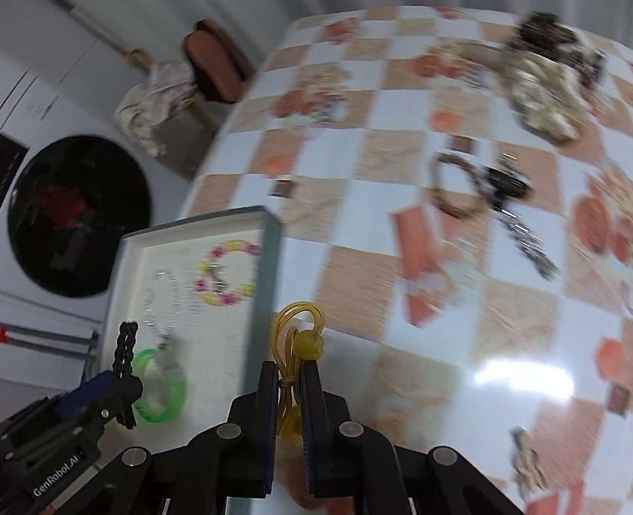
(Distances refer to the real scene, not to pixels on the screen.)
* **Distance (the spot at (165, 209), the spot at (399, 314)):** 99.9 cm
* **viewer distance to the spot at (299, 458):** 19.9 cm
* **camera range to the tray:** 25.0 cm
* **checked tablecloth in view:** yes
